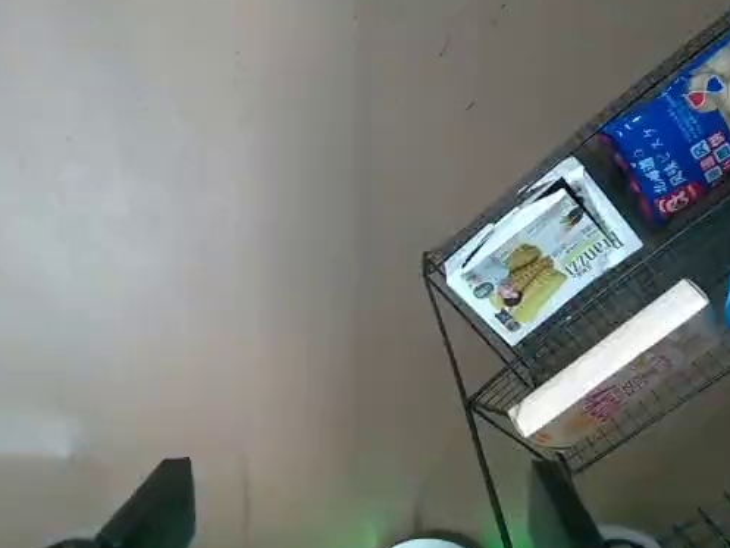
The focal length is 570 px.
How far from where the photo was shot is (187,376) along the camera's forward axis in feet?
2.15

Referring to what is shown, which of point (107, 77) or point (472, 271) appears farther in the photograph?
point (107, 77)

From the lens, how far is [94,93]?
1.846 feet

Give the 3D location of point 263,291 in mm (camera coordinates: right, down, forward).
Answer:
(-106, 18, 609)

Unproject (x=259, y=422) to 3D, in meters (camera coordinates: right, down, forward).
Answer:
(-0.121, 0.170, 0.662)

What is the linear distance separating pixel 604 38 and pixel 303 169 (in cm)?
30.2

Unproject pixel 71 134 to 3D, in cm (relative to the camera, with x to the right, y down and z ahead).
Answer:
(-29.3, -14.0, 57.9)

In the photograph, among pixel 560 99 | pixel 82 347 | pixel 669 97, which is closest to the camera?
pixel 669 97

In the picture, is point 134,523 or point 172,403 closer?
point 134,523

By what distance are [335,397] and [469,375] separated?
0.15 meters

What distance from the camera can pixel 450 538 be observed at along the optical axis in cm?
68.9

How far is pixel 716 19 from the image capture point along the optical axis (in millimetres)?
473

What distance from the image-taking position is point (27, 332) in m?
0.66

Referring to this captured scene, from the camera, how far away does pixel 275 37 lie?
1.721 feet

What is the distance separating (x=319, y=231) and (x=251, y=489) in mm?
336

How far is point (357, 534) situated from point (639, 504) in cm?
33.5

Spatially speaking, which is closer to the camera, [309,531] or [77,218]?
[77,218]

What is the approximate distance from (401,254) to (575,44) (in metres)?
0.25

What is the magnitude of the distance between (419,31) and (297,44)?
113 mm

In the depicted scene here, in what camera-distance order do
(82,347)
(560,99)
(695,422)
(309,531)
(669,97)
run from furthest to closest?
(309,531)
(82,347)
(695,422)
(560,99)
(669,97)

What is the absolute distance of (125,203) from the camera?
596 millimetres

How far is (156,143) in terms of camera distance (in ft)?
1.87

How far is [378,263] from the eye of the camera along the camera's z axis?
583mm
